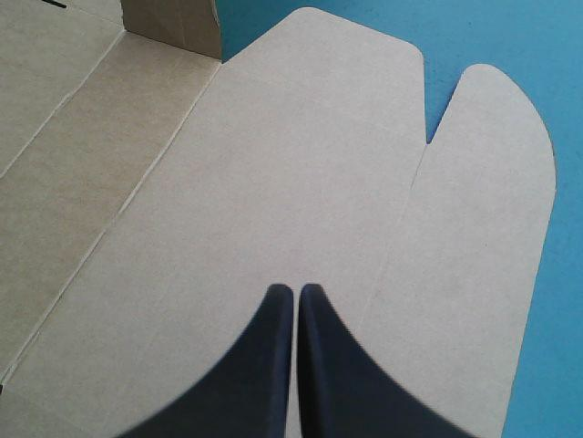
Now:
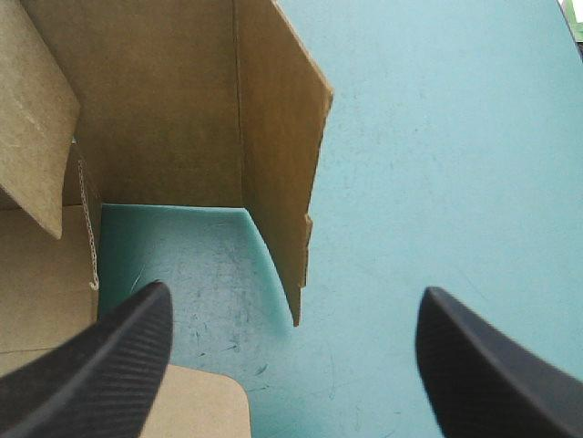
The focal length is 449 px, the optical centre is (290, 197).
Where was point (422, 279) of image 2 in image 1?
out of view
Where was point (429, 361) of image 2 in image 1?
on the gripper
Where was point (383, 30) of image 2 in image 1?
out of view
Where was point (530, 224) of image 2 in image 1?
out of view
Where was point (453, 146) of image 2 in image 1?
out of view
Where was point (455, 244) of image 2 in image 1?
out of view
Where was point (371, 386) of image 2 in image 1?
out of view
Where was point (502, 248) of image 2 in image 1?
out of view
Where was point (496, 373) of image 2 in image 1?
on the gripper
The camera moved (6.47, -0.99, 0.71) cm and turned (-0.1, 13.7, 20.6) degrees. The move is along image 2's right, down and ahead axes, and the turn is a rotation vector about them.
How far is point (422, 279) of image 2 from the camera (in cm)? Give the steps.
Match in image 1: out of view, so can't triangulate
Depth by eye: about 32.7 cm
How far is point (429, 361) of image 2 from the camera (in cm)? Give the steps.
Match in image 1: it moves with the camera, so can't triangulate
Depth by eye: about 11.2 cm
